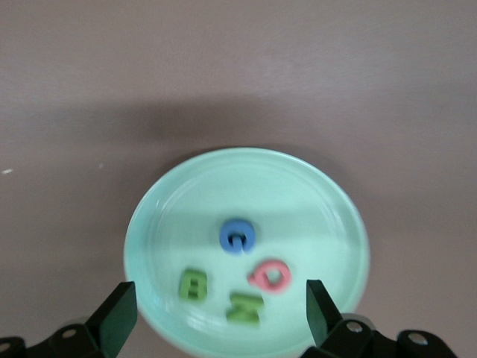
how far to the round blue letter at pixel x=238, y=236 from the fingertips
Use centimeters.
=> 8.7 centimeters
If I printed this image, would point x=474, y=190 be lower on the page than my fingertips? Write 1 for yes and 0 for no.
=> 0
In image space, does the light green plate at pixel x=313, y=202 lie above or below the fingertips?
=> Above
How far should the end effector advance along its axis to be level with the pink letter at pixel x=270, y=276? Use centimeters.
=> 9.5 centimeters
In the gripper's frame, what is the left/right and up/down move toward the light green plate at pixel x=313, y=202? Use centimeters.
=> Right by 7.3 centimeters, then up by 3.2 centimeters
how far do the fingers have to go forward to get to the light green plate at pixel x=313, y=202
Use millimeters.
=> 81 millimeters
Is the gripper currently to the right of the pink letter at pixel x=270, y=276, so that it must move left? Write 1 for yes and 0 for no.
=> 0
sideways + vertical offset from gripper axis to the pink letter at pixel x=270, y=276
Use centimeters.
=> Right by 3.9 centimeters, then down by 3.9 centimeters
